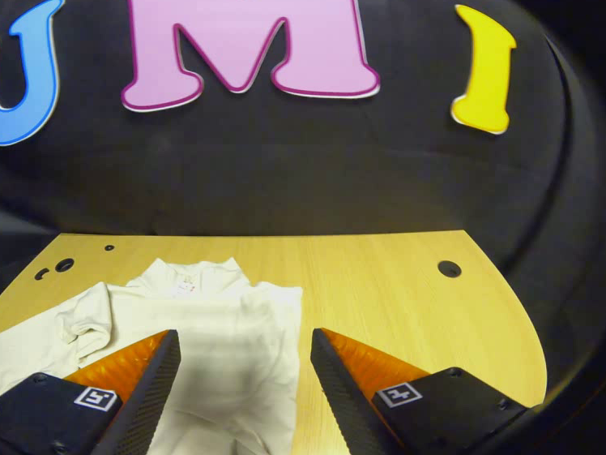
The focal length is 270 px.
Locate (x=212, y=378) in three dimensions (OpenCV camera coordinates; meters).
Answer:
(-0.095, 0.208, 0.250)

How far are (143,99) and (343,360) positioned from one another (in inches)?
15.87

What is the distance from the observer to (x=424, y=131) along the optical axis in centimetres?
38.6

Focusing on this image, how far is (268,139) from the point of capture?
36.7 centimetres

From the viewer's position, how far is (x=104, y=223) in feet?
1.501

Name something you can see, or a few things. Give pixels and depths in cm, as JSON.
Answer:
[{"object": "collar", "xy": [191, 275], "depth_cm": 42.5}, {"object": "wooden table", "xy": [406, 304], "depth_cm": 38.7}]

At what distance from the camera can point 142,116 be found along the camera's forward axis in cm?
29.7

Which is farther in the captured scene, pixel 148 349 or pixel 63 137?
pixel 63 137

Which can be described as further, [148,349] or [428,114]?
[428,114]

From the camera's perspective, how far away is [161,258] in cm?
46.3

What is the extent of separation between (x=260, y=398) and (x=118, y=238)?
0.514 metres

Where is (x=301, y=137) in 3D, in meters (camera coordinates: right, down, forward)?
(0.004, -0.153, 0.373)

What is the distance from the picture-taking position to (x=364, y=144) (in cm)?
39.5

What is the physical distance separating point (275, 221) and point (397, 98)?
0.342m

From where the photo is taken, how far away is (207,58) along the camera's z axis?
0.255 meters

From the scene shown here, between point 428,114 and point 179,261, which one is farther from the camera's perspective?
point 179,261

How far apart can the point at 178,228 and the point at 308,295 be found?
0.309 meters

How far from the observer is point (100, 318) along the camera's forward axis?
270mm
